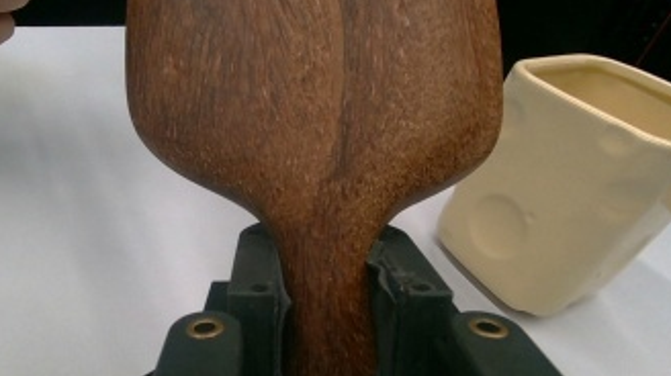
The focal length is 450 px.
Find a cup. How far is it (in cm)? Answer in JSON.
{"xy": [600, 164], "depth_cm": 17.4}
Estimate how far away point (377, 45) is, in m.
0.086
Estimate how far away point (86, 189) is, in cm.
26.3
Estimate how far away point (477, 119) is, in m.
0.089
